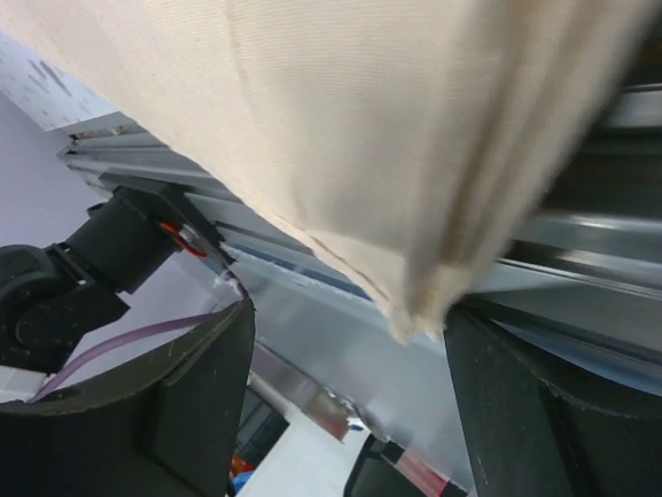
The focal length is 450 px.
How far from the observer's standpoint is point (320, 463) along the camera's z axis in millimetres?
2337

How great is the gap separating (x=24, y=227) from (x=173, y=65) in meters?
0.544

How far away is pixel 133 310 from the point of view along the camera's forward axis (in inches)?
26.21

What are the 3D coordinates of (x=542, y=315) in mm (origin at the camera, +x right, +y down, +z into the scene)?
(54, 17, 113)

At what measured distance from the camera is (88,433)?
0.192 ft

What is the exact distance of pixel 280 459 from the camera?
2.473 metres

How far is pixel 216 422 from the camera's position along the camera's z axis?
0.109 m

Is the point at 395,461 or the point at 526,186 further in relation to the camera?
the point at 395,461

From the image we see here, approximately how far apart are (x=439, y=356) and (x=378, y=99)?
0.470 feet

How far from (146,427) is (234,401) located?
0.053 meters

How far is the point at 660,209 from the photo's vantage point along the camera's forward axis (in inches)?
2.65

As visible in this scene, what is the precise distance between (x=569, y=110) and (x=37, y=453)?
0.079 meters

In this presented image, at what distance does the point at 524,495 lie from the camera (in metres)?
0.080

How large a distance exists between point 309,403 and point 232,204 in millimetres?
527

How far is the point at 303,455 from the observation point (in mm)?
2417

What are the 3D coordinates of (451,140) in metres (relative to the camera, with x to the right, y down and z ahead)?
(0.022, -0.019, 0.080)

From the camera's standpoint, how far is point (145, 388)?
0.078 meters

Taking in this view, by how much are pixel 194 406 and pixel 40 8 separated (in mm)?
173

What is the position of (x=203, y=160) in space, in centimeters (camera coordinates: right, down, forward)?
(-5.3, -3.7, 19.1)

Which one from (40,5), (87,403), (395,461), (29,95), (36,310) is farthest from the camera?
(395,461)

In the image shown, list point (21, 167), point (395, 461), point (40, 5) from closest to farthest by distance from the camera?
point (40, 5) → point (21, 167) → point (395, 461)

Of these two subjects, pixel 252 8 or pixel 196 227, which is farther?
pixel 196 227

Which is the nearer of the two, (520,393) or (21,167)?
(520,393)
